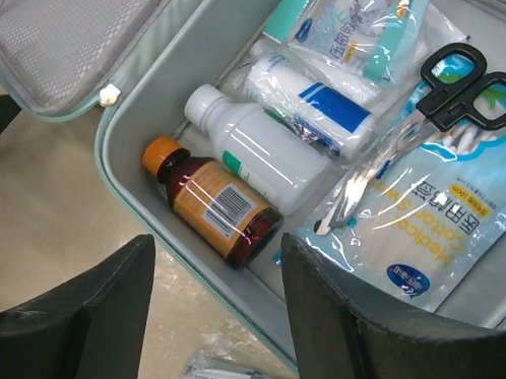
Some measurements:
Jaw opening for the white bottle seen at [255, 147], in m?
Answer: 0.042 metres.
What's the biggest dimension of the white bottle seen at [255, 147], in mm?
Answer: 101 millimetres.
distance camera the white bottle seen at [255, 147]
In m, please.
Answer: 0.244 metres.
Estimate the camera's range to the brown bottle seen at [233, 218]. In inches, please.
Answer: 9.4 inches.
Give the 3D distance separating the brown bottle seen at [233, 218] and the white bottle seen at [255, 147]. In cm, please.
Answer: 4.5 centimetres.
